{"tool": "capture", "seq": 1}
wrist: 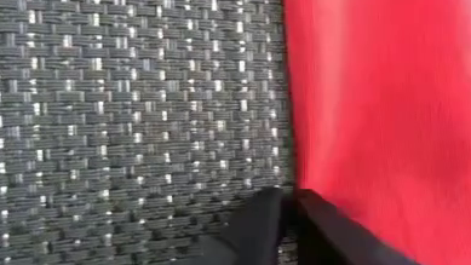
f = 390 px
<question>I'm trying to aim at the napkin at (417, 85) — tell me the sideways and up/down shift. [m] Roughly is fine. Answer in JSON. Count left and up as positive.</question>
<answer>{"left_m": -0.04, "up_m": 0.03}</answer>
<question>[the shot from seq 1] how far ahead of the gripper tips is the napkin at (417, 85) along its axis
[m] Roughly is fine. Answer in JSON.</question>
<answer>{"result_m": 0.02}</answer>
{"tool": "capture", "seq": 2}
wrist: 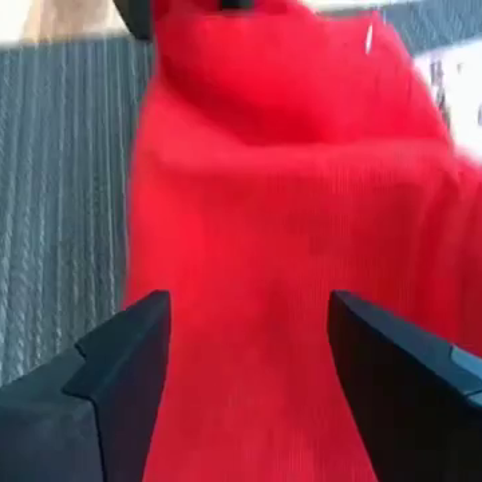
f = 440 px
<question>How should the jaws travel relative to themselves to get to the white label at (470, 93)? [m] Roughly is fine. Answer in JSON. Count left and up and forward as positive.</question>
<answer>{"left_m": -0.11, "up_m": 0.05, "forward_m": 0.13}</answer>
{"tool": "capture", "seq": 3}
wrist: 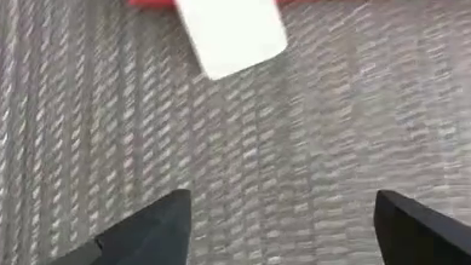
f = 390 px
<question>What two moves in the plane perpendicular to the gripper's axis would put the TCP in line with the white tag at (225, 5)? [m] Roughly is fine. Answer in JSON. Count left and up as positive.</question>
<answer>{"left_m": 0.03, "up_m": 0.05}</answer>
